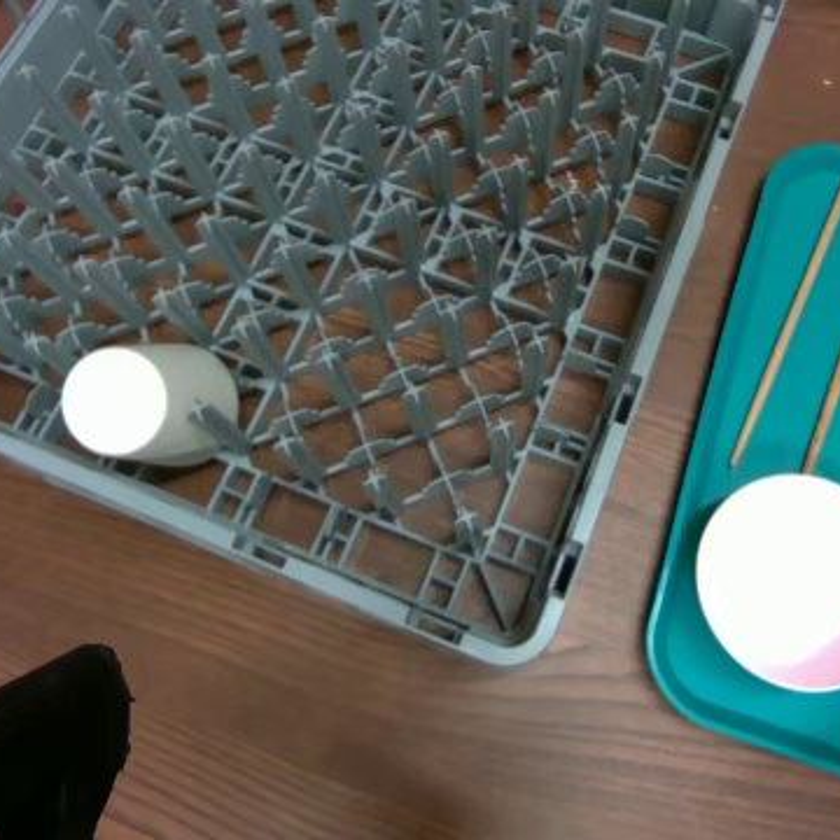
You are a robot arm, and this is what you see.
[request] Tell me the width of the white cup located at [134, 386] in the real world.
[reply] 6.0 centimeters
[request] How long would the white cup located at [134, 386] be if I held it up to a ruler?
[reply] 9.7 centimeters
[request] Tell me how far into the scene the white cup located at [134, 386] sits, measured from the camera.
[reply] 39.2 centimeters
